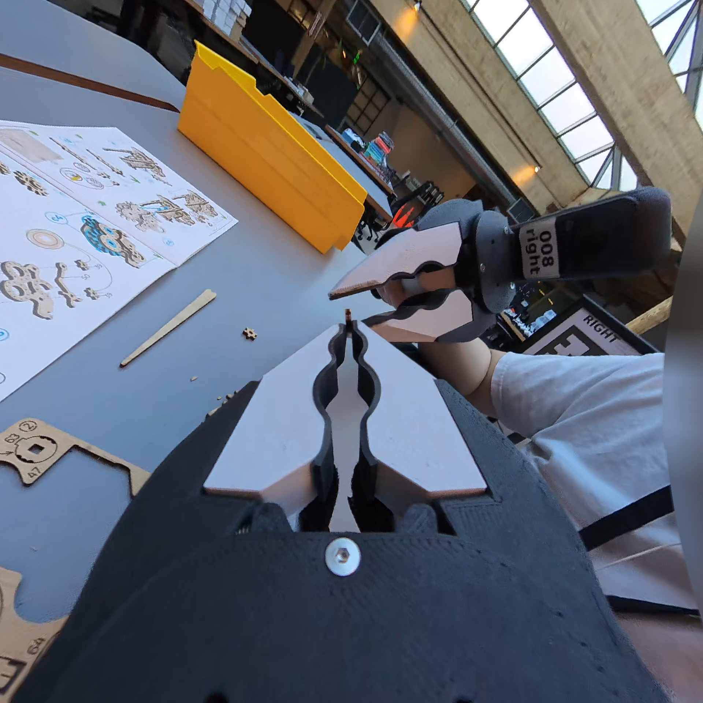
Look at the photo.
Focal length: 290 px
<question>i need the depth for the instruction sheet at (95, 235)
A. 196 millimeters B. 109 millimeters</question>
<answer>A</answer>
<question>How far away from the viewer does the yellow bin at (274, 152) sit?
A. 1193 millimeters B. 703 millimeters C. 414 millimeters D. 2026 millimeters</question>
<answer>C</answer>
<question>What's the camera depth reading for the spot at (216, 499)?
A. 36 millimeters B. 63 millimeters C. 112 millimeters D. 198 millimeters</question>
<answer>B</answer>
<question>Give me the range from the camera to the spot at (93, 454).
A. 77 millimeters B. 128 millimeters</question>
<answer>B</answer>
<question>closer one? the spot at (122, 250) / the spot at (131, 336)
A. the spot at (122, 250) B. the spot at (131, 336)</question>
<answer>B</answer>
